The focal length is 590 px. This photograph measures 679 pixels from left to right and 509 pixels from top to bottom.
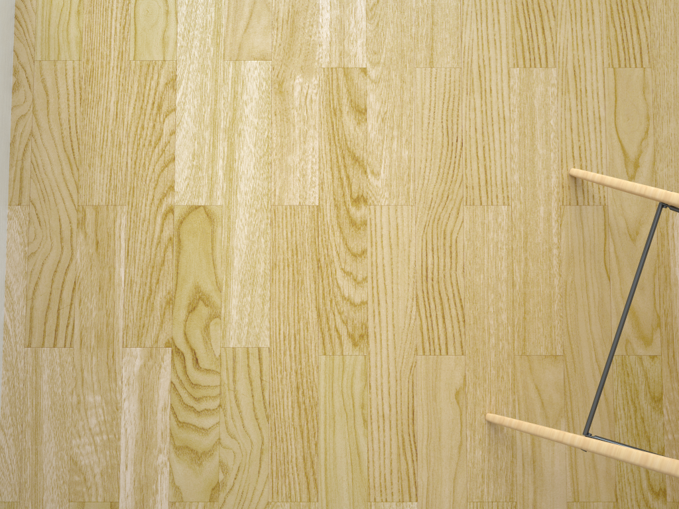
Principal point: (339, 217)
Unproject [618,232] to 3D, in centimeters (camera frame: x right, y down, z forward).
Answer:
(44, 2, 92)

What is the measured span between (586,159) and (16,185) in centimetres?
90

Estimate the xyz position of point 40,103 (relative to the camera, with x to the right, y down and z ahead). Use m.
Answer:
(-0.48, -0.18, 0.94)

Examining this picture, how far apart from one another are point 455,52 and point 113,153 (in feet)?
1.87

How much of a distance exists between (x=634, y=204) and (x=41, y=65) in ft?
3.18

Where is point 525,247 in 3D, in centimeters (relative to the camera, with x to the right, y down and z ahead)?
(29, 5, 92)

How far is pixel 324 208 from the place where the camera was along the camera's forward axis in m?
0.93

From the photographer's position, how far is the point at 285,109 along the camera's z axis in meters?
0.94

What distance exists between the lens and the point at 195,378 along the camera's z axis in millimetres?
909

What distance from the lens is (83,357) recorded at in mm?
912

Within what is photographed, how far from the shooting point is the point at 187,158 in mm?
931

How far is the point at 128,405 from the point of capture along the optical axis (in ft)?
2.98

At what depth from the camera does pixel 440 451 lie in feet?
2.96

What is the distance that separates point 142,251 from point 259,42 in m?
0.38

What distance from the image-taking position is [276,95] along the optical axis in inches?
36.9

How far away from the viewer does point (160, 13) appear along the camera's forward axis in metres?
0.95

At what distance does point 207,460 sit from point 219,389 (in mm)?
110

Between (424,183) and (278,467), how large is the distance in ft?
1.62
